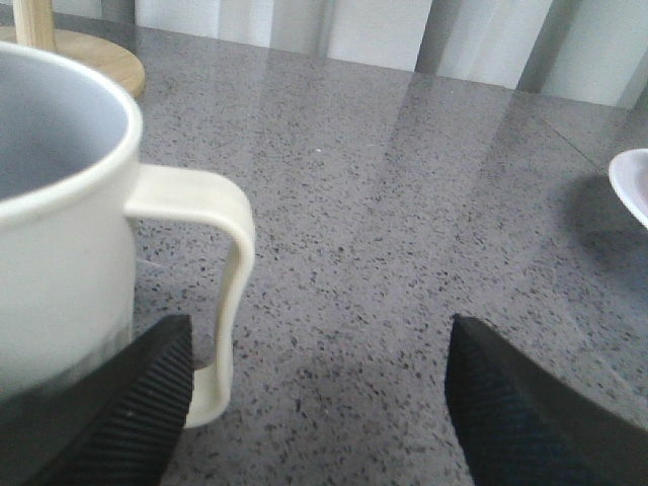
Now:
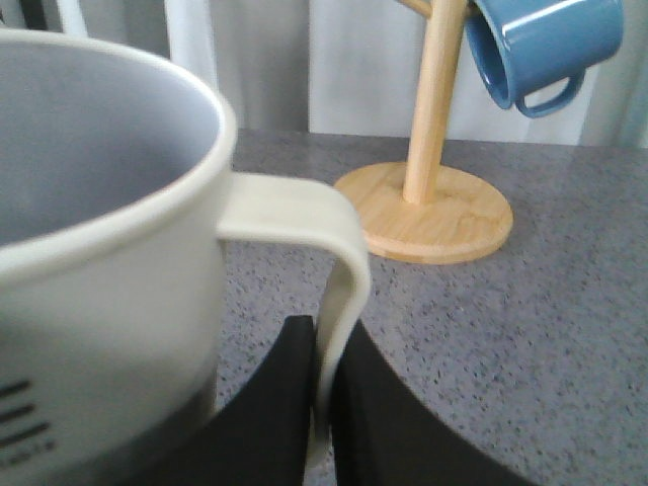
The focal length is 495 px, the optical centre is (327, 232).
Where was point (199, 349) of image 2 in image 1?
moved
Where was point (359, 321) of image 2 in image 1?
on the gripper
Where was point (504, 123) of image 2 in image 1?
[196, 16]
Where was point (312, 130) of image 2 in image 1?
out of view
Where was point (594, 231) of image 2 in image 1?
[223, 107]
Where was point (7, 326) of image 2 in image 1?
out of view
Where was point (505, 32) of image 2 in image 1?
out of view
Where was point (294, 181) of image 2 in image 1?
moved
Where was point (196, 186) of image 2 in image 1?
moved
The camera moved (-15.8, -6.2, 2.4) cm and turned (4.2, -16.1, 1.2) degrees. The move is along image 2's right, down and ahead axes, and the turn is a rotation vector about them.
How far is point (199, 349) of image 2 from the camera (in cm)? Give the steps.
Match in image 1: it moved, so can't triangulate
Estimated depth ≈ 8.5 cm
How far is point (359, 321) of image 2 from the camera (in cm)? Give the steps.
Match in image 1: it moves with the camera, so can't triangulate
Estimated depth ≈ 10.7 cm
